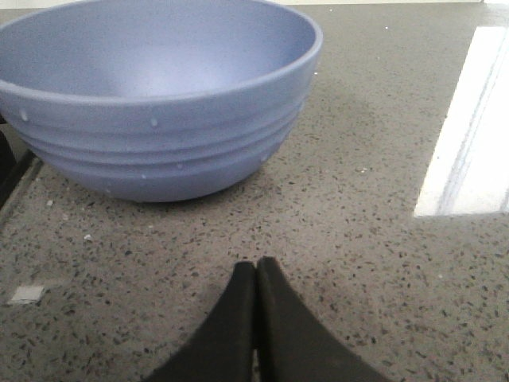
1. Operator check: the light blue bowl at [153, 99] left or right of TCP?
left
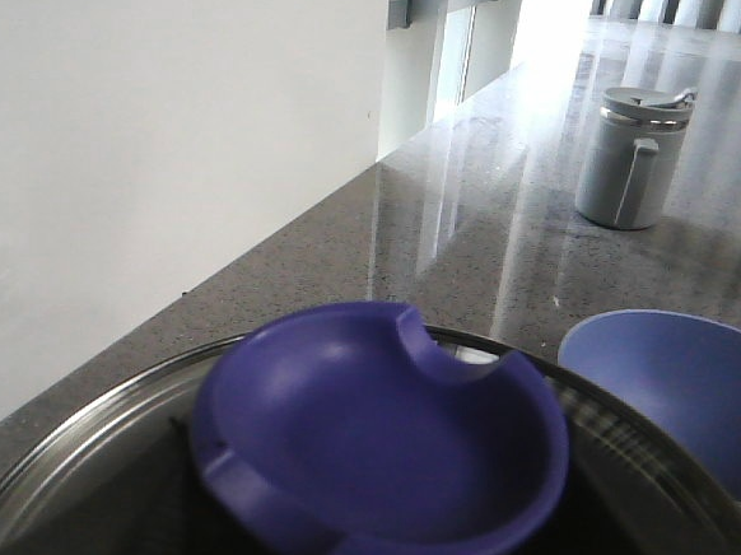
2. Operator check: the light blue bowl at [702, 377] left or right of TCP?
right
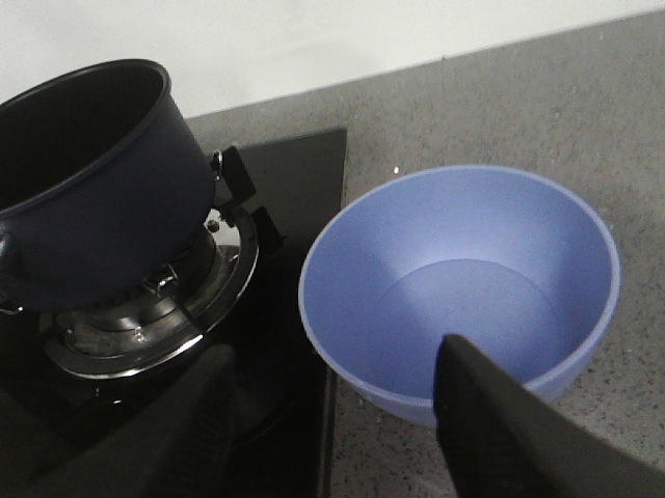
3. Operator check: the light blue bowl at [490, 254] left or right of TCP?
right
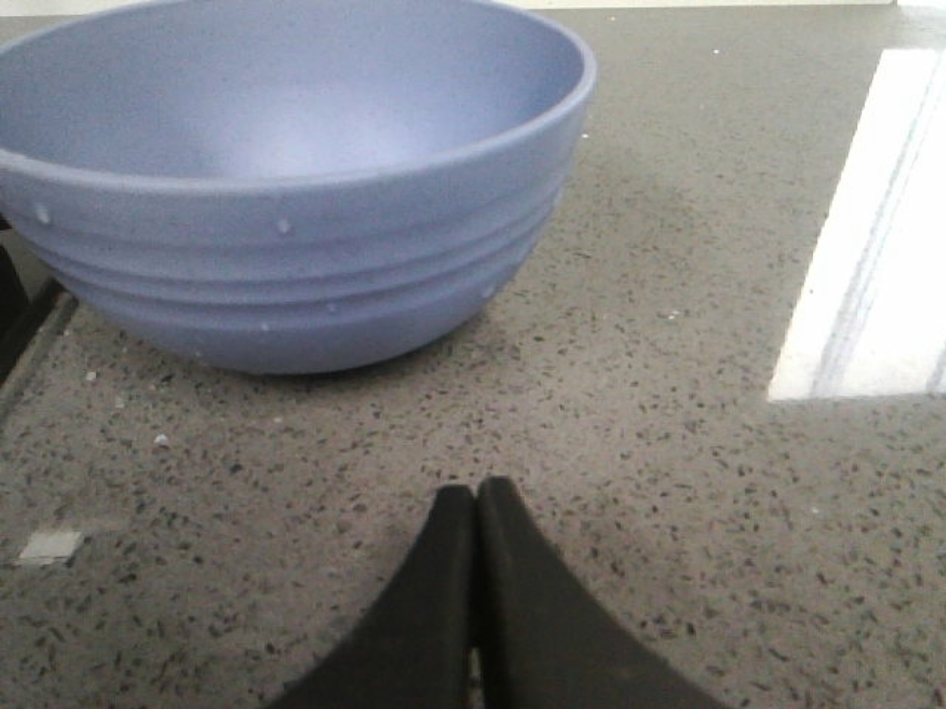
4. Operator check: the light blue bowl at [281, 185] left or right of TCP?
left
